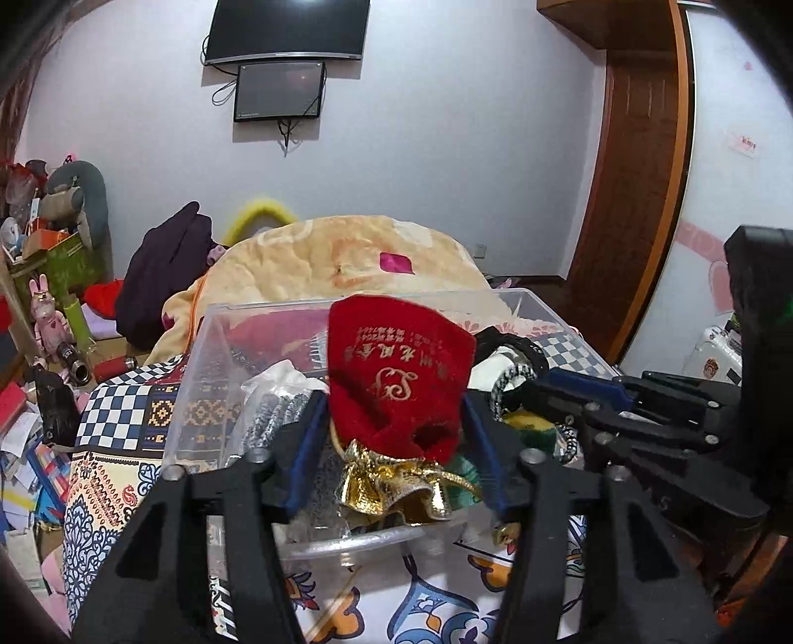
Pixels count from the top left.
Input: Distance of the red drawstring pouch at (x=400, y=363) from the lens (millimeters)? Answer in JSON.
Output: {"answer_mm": 109}
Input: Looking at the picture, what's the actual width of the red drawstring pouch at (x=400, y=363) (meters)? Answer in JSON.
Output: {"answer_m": 0.054}
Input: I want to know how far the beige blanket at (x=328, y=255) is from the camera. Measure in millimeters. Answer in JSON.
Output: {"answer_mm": 710}
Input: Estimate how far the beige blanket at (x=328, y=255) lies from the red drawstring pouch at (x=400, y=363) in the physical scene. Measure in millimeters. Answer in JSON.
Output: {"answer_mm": 646}
